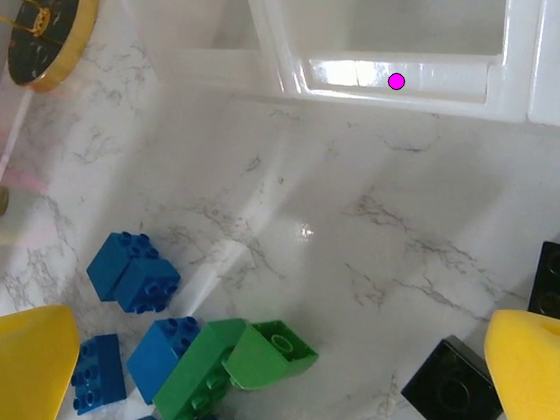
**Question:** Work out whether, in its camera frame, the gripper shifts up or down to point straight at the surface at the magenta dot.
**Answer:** up

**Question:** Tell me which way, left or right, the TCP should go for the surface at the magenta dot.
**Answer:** right

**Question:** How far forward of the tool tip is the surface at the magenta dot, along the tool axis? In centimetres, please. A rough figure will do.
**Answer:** approximately 13 cm

